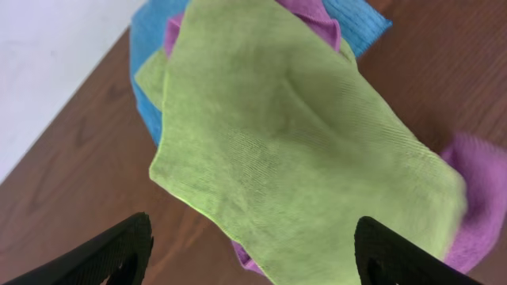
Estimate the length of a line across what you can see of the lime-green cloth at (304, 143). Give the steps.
Physical span: about 19.6 cm
Opposite edges: (227, 234), (362, 76)
Span in pixels = sqrt((362 - 227)^2 + (234 - 76)^2) = 208 px
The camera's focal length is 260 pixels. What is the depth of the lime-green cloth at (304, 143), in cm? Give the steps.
Distance from the camera = focal length * physical span / span in pixels = 260 * 19.6 / 208 = 24.5 cm
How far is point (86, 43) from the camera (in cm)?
41.8
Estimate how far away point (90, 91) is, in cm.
43.2
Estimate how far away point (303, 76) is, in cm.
24.4
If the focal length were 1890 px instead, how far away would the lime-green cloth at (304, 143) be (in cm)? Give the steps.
Distance from the camera = focal length * physical span / span in pixels = 1890 * 19.6 / 208 = 178.1 cm
